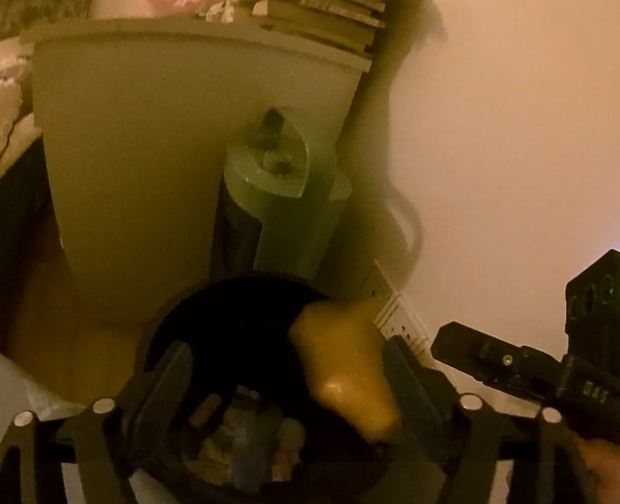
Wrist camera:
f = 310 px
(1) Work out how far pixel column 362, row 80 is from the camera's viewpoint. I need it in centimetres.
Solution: ~53.4 centimetres
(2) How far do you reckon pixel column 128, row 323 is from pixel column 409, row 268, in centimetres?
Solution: ~71.3 centimetres
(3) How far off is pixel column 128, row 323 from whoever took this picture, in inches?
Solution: ~27.9 inches
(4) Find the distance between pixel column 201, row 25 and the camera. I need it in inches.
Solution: ~13.3 inches
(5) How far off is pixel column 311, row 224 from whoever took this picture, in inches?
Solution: ~16.0 inches
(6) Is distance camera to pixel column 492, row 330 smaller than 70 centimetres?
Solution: yes
